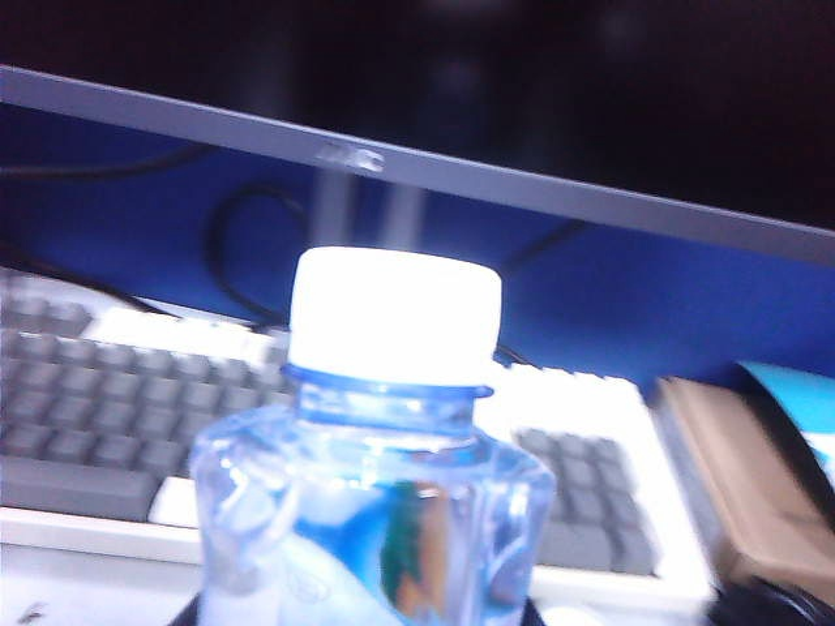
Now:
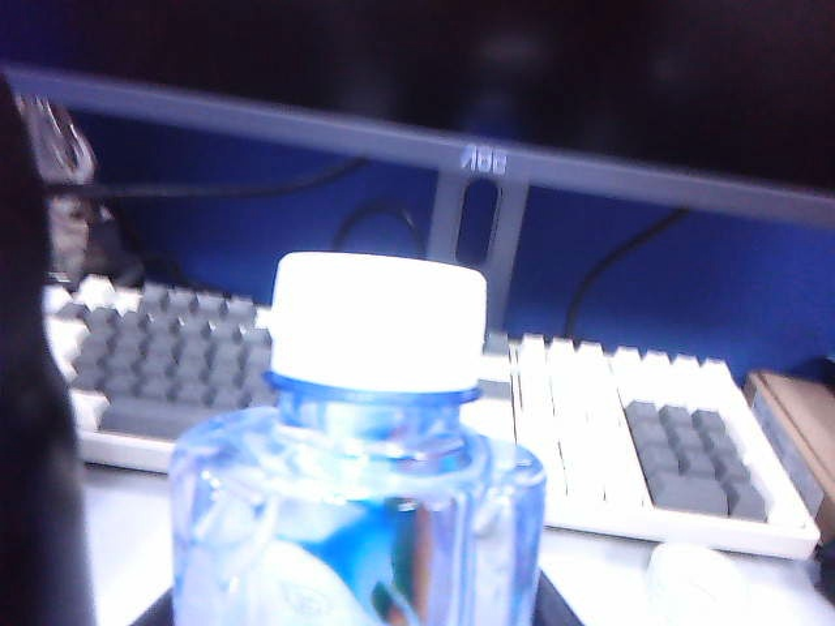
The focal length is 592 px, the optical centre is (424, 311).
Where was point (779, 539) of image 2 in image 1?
[665, 599]
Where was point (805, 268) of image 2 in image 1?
[721, 272]
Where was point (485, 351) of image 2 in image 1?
hidden
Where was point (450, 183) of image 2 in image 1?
[332, 178]
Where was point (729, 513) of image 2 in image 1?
[613, 567]
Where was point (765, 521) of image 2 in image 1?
[651, 575]
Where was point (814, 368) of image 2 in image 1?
[727, 375]
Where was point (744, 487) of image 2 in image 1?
[633, 536]
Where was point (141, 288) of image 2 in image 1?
out of view
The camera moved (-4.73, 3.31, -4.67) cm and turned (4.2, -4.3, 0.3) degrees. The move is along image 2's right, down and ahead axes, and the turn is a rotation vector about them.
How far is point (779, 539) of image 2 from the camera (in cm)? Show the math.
Same point in image 1: (665, 599)
Lens distortion: small
Without the rotation = (665, 599) rotated by (-4.2, 4.3, -0.3) degrees = (732, 665)
Parallax in y = 665 - 539 = 126 px
Pixels from centre = 665 - 311 = 354 px
Depth = (focal length * move down - pixels from centre * move ahead) / parallax = (592 * 3.31 - 354 * (-4.67)) / 126 = (1959.52 - (-1653.18)) / 126 = 3612.7 / 126 = 28.7 cm
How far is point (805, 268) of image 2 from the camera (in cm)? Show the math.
Same point in image 1: (721, 272)
Lens distortion: small
Without the rotation = (721, 272) rotated by (-4.2, 4.3, -0.3) degrees = (778, 313)
Parallax in y = 313 - 268 = 45 px
Pixels from centre = 313 - 311 = 2 px
Depth = (focal length * move down - pixels from centre * move ahead) / parallax = (592 * 3.31 - 2 * (-4.67)) / 45 = (1959.52 - (-9.34)) / 45 = 1968.86 / 45 = 43.8 cm
